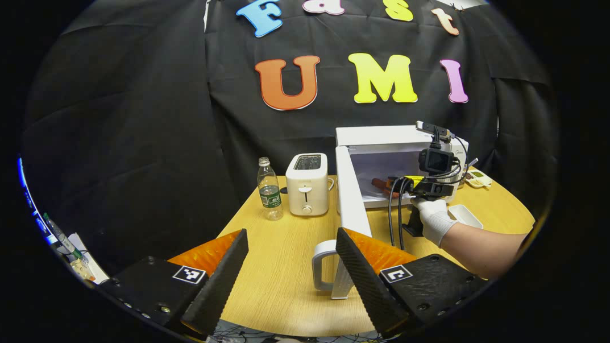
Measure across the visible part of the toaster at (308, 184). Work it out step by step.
True size ≈ 11.7 cm
Endpoints: (287, 186), (328, 183)
Apparent size = sqrt((328 - 287)^2 + (186 - 183)^2) = 41 px
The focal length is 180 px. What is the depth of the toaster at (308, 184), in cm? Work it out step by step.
Distance = focal length * true size / apparent size = 180 * 11.7 / 41 = 51.4 cm
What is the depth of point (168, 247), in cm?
57.9
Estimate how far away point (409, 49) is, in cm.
67.5
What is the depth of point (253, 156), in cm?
89.5
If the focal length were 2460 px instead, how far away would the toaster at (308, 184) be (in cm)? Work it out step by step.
Distance = focal length * true size / apparent size = 2460 * 11.7 / 41 = 702.0 cm
